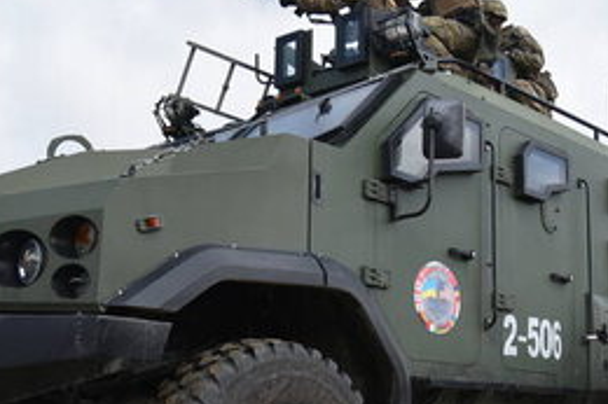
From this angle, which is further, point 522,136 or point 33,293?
point 522,136

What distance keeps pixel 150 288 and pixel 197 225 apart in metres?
0.37

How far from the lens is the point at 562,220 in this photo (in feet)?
19.1

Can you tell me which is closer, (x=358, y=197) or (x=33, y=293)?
(x=33, y=293)

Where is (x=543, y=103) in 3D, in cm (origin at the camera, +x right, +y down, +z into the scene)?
(142, -58, 605)

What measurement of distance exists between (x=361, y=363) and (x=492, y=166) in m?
1.44

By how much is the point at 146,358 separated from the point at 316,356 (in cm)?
71

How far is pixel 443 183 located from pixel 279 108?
1282mm

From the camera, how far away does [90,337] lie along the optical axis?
3356 millimetres

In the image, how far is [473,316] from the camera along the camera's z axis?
496cm

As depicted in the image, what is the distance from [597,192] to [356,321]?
8.54 feet

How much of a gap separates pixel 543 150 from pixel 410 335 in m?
1.70

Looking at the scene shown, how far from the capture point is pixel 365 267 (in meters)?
4.39

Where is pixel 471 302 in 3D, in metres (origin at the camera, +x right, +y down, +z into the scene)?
(0.82, 0.49, 4.96)

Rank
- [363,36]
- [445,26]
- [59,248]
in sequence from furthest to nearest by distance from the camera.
1. [445,26]
2. [363,36]
3. [59,248]

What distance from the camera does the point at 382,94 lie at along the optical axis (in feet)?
15.6

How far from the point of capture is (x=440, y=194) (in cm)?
488

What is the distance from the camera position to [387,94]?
4.76 m

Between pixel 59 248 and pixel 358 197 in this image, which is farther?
pixel 358 197

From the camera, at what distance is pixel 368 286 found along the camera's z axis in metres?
4.38

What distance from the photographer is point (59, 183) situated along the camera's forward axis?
12.4ft

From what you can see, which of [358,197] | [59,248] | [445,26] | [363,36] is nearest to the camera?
[59,248]

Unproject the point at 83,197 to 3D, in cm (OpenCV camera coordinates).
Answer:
(-77, -1, 360)
